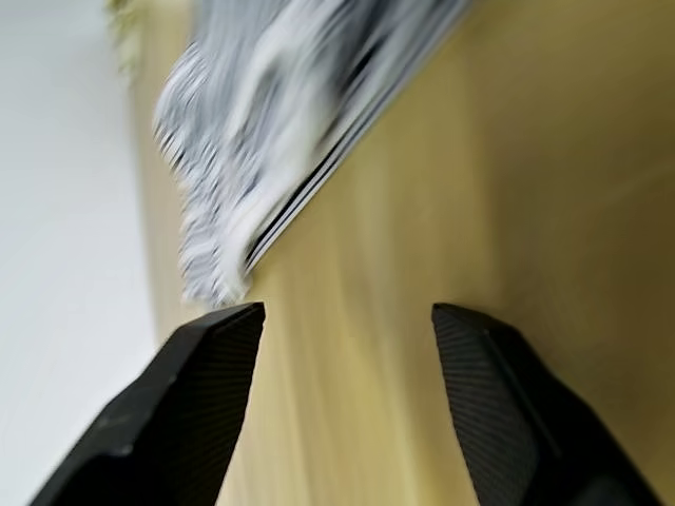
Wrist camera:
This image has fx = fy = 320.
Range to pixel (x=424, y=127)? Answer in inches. 3.9
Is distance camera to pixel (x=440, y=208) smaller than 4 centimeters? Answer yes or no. no
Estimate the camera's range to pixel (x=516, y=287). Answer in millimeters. 86
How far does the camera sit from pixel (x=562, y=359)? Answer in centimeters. 7.8
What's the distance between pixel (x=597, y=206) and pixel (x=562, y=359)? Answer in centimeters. 3.7
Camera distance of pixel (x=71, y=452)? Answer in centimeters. 4.7
